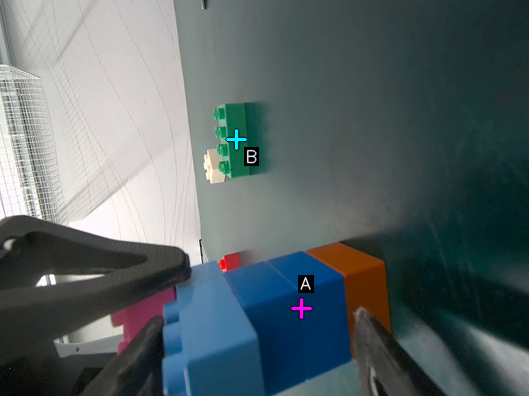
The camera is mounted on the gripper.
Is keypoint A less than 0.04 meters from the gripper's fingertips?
yes
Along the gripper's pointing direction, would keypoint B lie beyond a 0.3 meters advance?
no
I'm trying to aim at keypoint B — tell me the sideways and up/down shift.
In the wrist camera view, aligning the jaws with keypoint B takes a move of 0.017 meters left and 0.005 meters up.
